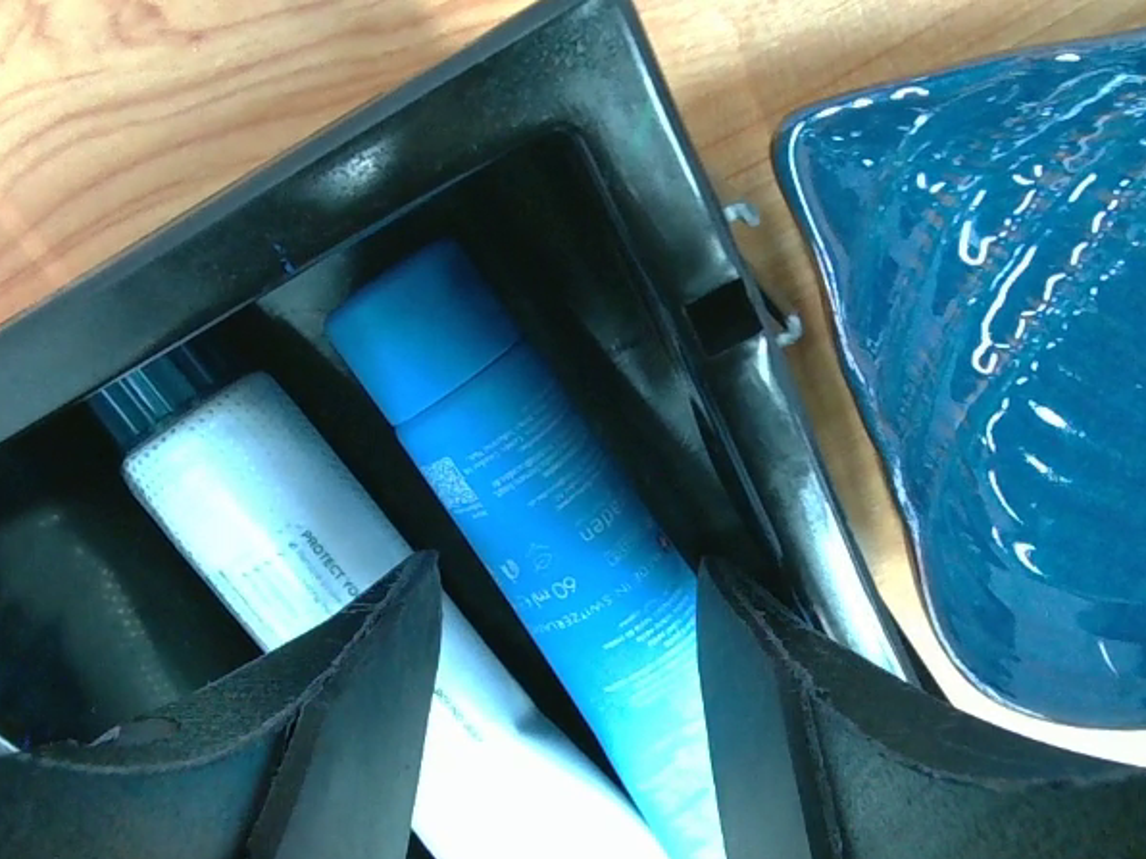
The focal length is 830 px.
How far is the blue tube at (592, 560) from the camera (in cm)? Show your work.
True span ≈ 3.0 cm
Opposite edges: (518, 610), (654, 520)
Span in pixels = √((654 - 518)² + (610 - 520)²) = 163 px
Depth = focal length × true span / span in pixels = 830 × 3.0 / 163 = 15.3 cm
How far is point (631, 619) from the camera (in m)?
0.15
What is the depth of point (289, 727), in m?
0.07
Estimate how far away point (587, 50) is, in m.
0.07
